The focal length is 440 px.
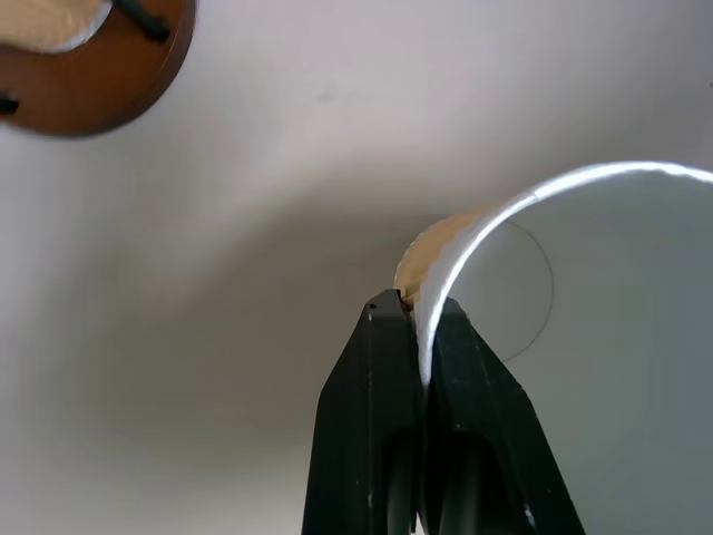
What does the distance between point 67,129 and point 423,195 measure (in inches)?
5.42

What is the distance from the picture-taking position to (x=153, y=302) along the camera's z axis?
6.79 inches

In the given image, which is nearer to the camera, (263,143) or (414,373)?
(414,373)

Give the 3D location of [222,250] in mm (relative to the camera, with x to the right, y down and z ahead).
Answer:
(-52, -8, 171)

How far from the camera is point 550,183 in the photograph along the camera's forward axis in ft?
0.219

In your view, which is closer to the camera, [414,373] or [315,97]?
[414,373]

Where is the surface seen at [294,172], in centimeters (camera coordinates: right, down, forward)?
(-2.4, -3.8, 17.0)

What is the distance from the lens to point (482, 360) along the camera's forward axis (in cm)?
6.6

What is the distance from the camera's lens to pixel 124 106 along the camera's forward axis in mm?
162

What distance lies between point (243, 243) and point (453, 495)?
0.131m

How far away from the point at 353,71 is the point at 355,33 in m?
0.014

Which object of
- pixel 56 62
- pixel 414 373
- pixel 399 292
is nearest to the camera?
pixel 414 373

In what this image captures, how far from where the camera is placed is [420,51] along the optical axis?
0.543ft

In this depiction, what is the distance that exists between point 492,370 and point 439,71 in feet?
0.446

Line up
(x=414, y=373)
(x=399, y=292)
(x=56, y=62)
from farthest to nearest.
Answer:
(x=56, y=62) > (x=399, y=292) > (x=414, y=373)

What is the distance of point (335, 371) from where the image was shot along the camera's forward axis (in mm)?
66

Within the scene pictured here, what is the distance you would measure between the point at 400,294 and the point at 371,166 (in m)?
0.094

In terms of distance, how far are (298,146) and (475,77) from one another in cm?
7.3

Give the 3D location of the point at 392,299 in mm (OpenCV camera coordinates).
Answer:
(7, 5, 82)

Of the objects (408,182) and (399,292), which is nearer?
(399,292)

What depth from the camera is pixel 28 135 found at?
0.166m

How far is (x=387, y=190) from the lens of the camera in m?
0.170

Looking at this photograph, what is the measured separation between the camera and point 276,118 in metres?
0.168
